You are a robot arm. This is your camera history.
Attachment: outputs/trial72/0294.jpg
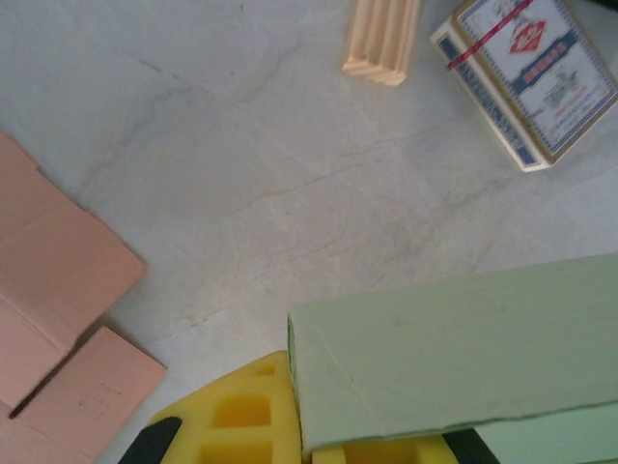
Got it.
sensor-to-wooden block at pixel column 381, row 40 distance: 171 mm.
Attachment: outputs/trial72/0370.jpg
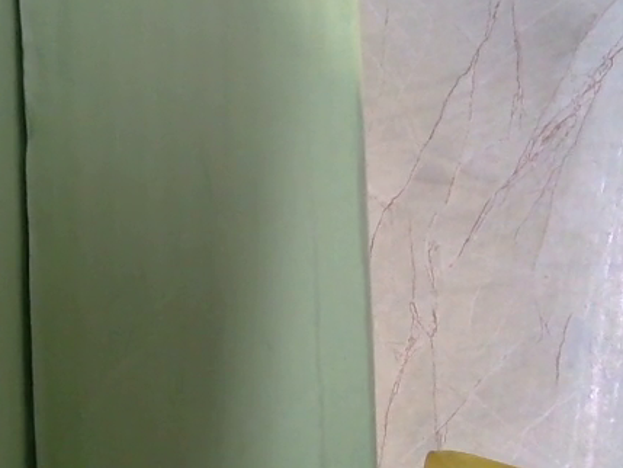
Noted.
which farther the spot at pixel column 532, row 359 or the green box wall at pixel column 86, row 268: The spot at pixel column 532, row 359.
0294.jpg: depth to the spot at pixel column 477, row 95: 191 mm.
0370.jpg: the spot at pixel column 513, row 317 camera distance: 164 mm.
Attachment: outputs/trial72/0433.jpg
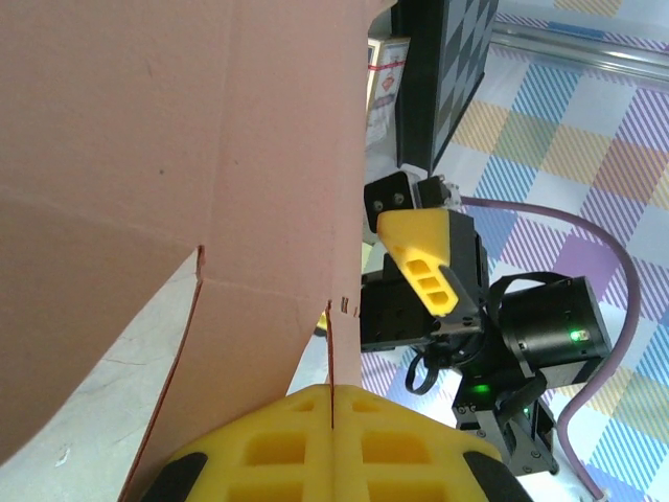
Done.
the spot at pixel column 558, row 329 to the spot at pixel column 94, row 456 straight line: 296 mm.
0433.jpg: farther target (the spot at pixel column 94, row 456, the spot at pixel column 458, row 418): The spot at pixel column 458, row 418.
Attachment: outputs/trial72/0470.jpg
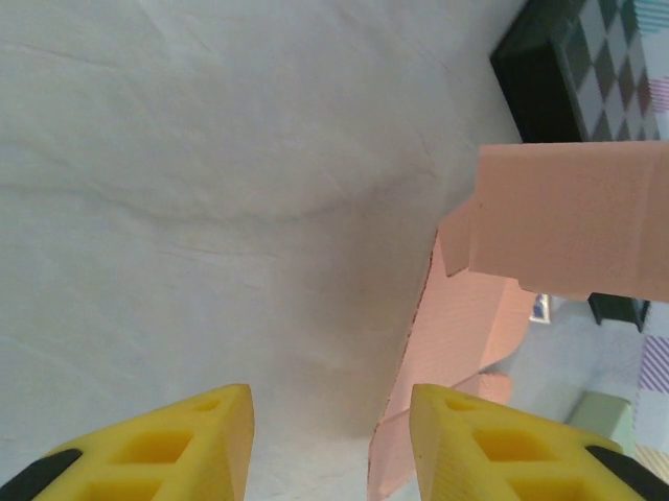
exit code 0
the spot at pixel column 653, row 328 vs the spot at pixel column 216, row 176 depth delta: 509 mm.
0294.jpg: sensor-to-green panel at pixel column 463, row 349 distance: 67 mm.
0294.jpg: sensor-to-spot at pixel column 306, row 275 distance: 180 mm.
